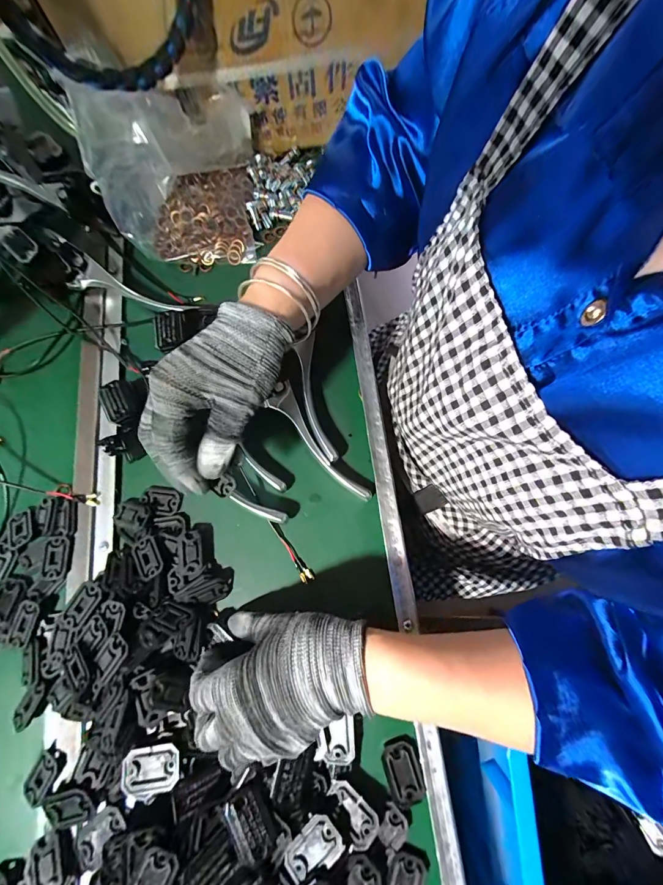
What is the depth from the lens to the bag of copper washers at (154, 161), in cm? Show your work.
Opposite edges: (80, 150), (253, 150)
Actual size across the view ≈ 18.4 cm
Size in pixels = 253 - 80 = 173 px
Focal length ≈ 350 px
Distance from the camera = focal length · actual size / size in pixels = 350 · 18.4 / 173 = 37.2 cm
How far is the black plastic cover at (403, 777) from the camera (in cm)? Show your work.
Opposite edges: (393, 738), (410, 808)
Actual size across the view ≈ 5.7 cm
Size in pixels = √((410 - 393)² + (808 - 738)²) = 72 px
Distance from the camera = focal length · actual size / size in pixels = 350 · 5.7 / 72 = 27.7 cm
